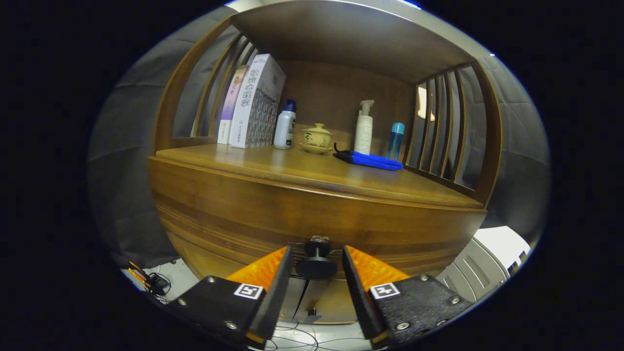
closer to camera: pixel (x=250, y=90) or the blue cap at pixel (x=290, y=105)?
pixel (x=250, y=90)

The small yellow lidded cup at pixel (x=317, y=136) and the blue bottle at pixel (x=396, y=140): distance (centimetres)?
21.0 centimeters

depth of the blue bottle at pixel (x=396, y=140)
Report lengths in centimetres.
37.2 centimeters

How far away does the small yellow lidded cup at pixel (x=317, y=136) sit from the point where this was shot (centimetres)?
34.9 centimeters

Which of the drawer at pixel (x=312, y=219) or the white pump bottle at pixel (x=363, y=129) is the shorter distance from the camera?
the drawer

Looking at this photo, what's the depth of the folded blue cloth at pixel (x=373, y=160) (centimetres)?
32.0 centimeters

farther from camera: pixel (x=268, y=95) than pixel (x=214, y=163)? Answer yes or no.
yes

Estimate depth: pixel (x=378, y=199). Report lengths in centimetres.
15.1 centimeters

